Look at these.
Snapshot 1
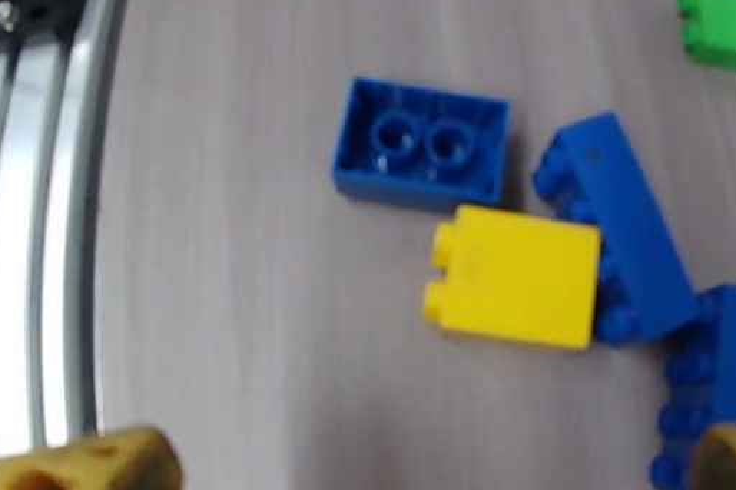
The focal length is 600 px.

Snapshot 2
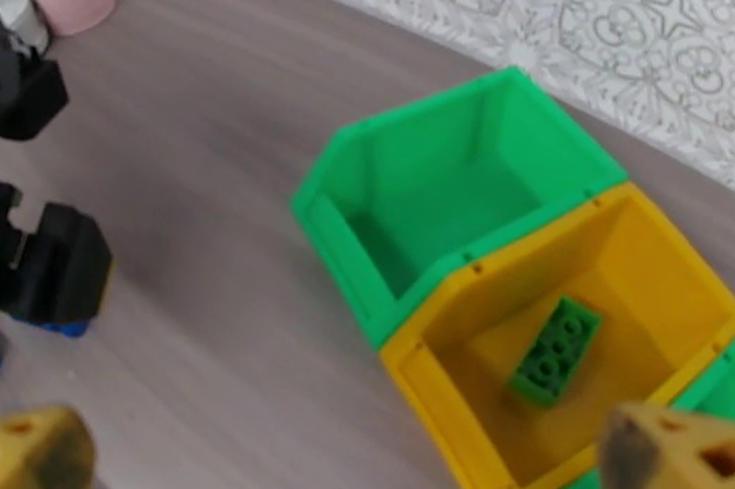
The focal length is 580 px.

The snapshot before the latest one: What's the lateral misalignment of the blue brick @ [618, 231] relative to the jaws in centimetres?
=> 4.5 centimeters to the right to line up with the blue brick @ [618, 231].
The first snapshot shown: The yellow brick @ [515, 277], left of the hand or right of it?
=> I'm going with right.
